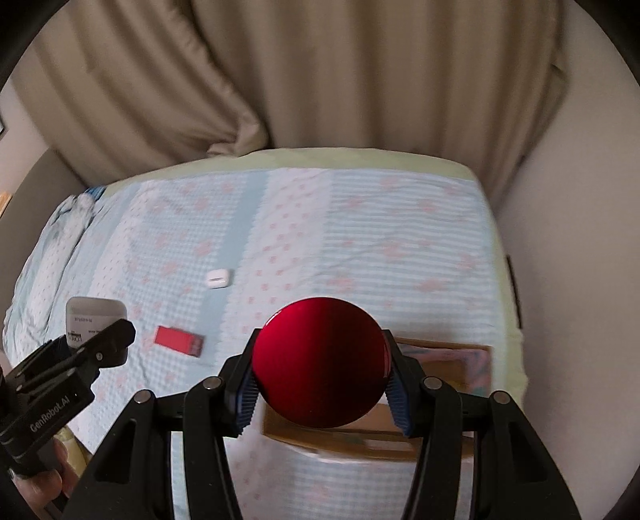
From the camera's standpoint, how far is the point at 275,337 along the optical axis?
0.299 ft

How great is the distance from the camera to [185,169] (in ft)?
2.400

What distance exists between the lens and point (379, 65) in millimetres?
435

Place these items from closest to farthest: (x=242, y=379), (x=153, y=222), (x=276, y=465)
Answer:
(x=242, y=379) → (x=276, y=465) → (x=153, y=222)

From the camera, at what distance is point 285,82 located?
506 mm

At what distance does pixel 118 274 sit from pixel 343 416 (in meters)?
0.768

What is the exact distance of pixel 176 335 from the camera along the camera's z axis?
42.2 centimetres

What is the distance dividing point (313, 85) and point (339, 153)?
8.57 inches

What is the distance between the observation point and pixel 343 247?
498 millimetres

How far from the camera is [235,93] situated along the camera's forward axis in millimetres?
509

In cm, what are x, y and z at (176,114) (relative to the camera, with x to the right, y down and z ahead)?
(-47.7, -52.6, 58.8)

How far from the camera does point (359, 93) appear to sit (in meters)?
0.518

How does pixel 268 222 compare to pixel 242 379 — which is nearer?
pixel 242 379

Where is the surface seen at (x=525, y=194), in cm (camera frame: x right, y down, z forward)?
(60.1, -22.9, 50.6)

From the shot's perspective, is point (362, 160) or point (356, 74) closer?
point (356, 74)

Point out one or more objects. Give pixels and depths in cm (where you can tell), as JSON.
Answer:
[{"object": "cardboard box", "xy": [440, 352], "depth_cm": 31.1}, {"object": "red box", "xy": [180, 340], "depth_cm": 41.6}, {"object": "bed", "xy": [360, 248], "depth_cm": 49.0}, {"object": "white earbud case", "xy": [218, 277], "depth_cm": 49.3}, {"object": "round red tin", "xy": [322, 360], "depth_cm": 8.6}, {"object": "rumpled blanket", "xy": [60, 232]}]

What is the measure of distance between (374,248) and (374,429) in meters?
0.339

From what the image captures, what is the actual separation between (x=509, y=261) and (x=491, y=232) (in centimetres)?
28.4
